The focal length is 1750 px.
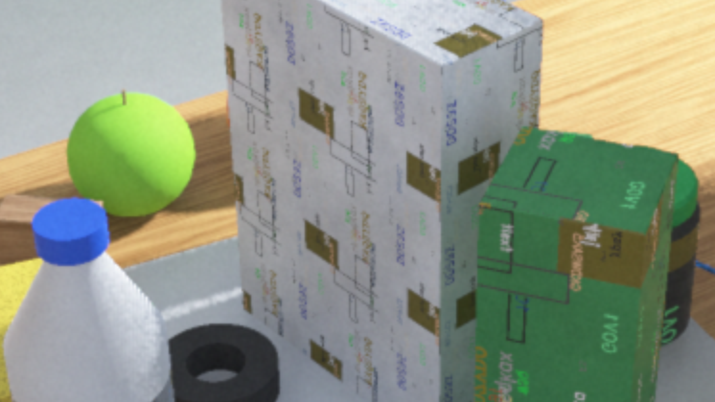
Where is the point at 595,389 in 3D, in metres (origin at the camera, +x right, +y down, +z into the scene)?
(0.105, 0.084, 0.776)

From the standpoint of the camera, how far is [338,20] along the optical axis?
80.6 cm

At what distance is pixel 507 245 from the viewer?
0.750 m

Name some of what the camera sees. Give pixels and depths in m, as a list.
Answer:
- bottle (92, 379): 0.719 m

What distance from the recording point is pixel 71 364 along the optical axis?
717 millimetres

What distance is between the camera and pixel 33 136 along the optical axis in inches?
96.26

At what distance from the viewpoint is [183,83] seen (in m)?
2.560

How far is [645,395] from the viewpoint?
81.5 centimetres

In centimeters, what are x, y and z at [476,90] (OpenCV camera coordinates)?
(5.3, -4.9, 78.2)

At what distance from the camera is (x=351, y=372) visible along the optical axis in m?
0.922

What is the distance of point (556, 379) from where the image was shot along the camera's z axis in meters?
0.781
